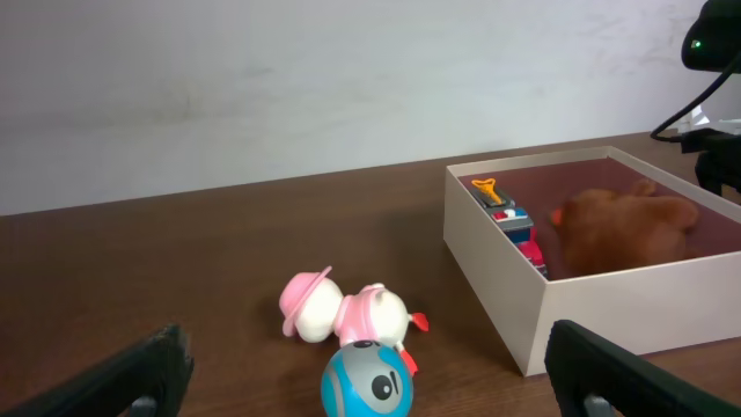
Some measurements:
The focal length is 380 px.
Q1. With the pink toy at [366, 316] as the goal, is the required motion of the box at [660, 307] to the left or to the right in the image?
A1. left

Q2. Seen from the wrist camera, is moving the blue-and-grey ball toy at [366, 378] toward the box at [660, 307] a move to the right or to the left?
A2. right

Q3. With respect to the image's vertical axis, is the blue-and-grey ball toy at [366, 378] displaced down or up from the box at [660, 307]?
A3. down

